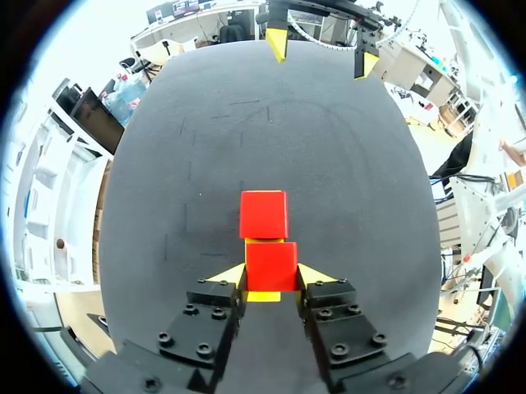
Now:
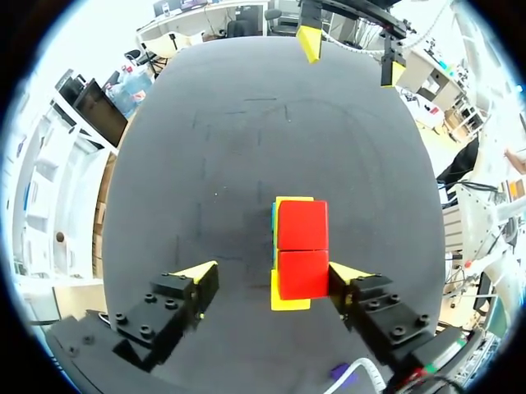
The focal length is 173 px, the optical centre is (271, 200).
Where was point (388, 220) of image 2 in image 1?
[375, 215]
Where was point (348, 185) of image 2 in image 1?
[331, 181]
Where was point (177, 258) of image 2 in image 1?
[165, 257]
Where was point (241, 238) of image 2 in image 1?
[224, 236]
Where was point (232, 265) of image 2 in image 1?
[217, 262]
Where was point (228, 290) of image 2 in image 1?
hidden
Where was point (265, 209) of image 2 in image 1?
hidden
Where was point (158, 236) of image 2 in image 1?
[149, 236]
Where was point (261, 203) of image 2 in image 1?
hidden
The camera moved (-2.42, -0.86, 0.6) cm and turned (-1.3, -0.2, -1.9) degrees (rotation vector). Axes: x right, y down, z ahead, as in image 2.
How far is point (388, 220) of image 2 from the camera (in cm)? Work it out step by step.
Same point in image 1: (375, 215)
Lens distortion: too large to triangulate
Depth ~ 22.6 cm
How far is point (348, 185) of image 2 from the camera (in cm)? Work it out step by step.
Same point in image 1: (331, 181)
Lens distortion: too large to triangulate
Depth ~ 23.9 cm
